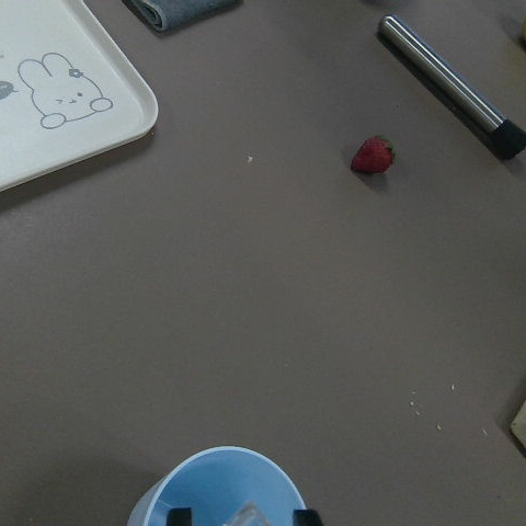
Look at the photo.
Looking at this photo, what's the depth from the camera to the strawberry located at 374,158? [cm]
Maybe 44.2 centimetres.

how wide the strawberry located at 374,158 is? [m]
I'd estimate 0.031 metres.

